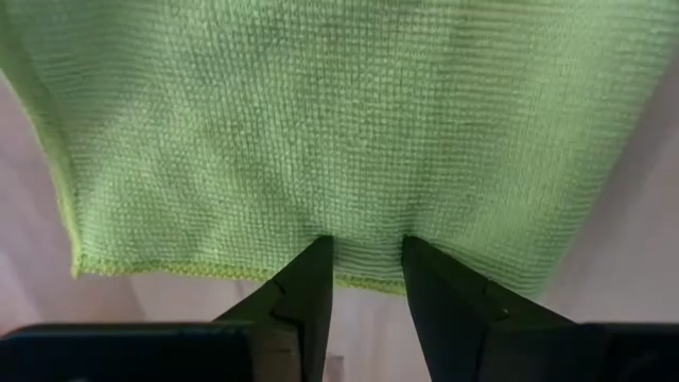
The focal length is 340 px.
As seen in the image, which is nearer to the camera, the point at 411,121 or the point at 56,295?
the point at 411,121

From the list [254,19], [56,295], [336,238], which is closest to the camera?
[254,19]

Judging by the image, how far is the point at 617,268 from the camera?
11.4 centimetres

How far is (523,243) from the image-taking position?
0.101 m

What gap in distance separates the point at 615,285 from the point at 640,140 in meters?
0.052

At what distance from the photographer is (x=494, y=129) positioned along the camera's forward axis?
95mm

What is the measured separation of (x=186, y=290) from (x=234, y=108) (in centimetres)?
7.2

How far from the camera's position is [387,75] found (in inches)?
3.55

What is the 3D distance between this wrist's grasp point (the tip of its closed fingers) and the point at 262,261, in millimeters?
37

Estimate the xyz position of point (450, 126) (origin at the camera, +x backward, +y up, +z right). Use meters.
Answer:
(-0.095, 0.019, 0.030)

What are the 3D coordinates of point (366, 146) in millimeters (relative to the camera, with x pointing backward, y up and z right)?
(-98, 13, 7)

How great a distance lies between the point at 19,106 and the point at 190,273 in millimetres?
70

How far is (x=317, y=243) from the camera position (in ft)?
0.322

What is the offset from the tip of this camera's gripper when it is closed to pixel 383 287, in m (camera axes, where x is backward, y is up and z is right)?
(-0.004, -0.012, 0.004)

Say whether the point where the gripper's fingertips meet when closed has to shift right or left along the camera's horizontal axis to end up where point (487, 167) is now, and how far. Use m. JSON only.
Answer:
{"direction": "right", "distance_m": 0.032}

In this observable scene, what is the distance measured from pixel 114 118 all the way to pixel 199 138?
0.088 ft

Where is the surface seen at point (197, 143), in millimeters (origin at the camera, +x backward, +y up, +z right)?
(-100, 15, -42)

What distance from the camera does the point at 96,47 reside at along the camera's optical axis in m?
0.093

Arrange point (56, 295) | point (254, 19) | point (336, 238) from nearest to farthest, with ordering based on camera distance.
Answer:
point (254, 19) < point (336, 238) < point (56, 295)

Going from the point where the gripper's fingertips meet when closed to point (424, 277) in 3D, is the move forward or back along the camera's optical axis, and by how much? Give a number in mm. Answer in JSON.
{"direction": "back", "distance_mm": 25}

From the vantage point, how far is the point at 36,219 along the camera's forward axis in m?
0.117

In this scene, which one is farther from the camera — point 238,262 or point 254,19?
point 238,262

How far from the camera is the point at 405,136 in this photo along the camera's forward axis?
96 mm

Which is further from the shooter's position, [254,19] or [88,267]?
[88,267]

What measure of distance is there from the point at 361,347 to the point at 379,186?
7.1 cm

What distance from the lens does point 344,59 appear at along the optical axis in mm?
90
